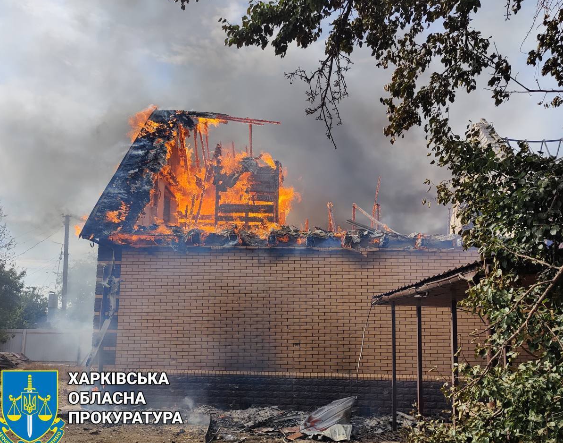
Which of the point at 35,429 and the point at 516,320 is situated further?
the point at 35,429

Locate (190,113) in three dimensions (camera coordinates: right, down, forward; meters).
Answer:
(-3.20, -3.79, 15.42)

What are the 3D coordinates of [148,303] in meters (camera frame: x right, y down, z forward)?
(-3.11, 1.92, 10.26)

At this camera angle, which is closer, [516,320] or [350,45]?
[516,320]

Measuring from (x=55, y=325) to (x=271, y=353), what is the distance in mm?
31598

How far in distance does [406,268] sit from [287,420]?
4.28 metres

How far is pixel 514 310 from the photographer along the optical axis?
3365 mm

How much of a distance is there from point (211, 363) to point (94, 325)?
3031 mm

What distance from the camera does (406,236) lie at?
10.3 metres

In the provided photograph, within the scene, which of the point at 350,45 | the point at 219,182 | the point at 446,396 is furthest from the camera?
the point at 219,182

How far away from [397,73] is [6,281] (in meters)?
27.8

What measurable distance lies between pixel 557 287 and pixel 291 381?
7.29m

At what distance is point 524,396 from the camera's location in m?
3.08

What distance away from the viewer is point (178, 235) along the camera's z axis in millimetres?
10283

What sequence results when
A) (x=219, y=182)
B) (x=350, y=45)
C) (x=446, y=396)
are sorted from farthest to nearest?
(x=219, y=182) > (x=350, y=45) > (x=446, y=396)

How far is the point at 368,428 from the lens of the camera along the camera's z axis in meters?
8.54

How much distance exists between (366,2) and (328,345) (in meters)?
7.06

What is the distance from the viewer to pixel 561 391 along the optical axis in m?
2.97

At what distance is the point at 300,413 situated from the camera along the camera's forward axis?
9270mm

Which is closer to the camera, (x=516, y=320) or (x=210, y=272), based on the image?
(x=516, y=320)

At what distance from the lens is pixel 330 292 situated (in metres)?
10.2

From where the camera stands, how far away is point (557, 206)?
349 cm

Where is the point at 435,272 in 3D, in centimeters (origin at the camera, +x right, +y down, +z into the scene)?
(357, 119, 1012)
